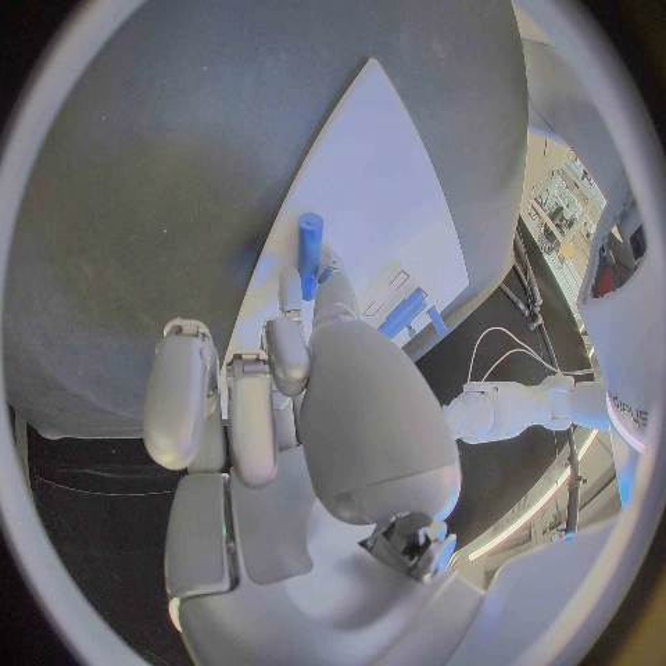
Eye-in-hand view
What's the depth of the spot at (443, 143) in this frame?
0.090 m.

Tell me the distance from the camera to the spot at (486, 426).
0.283 m.

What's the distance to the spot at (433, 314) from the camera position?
0.277 m.

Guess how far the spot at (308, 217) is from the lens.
0.097 m.

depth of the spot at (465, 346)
0.654 m.

